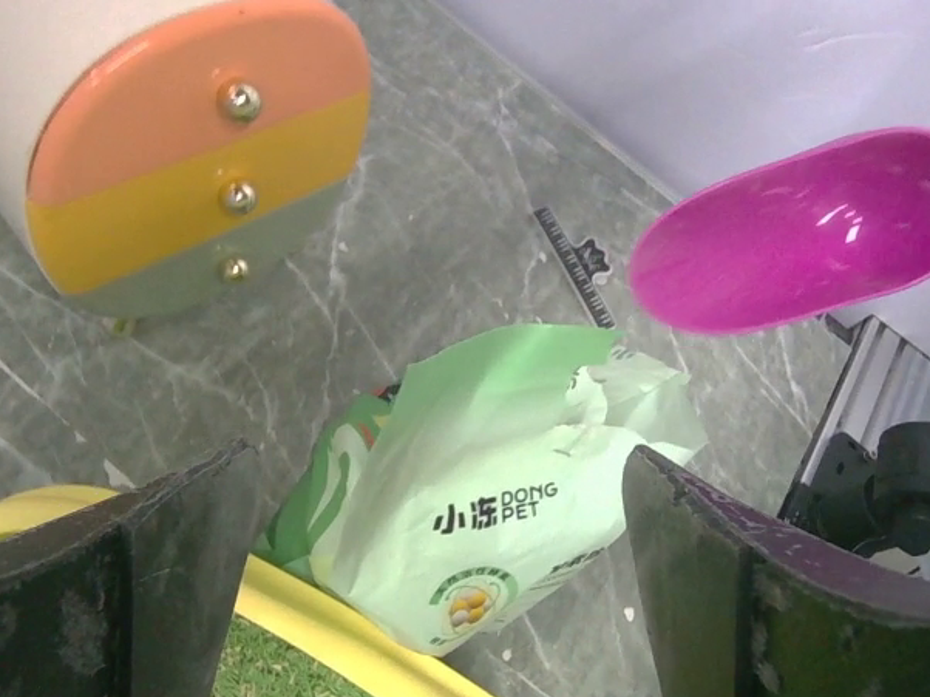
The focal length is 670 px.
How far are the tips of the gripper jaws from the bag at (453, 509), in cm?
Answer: 13.6 centimetres.
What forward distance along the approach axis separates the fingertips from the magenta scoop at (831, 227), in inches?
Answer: 4.4 inches.
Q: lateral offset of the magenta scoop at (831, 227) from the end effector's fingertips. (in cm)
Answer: 13.6 centimetres right.
